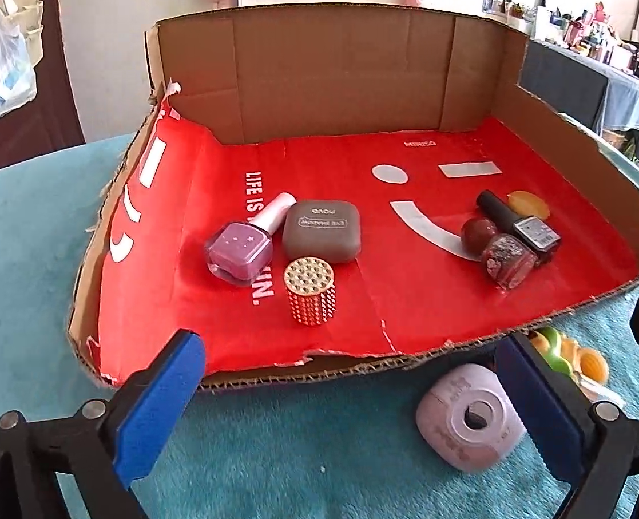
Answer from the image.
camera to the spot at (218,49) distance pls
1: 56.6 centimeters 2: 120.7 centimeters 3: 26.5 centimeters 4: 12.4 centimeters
3

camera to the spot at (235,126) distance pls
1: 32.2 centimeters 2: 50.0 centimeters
1

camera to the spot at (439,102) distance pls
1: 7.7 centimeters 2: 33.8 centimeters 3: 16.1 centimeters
2

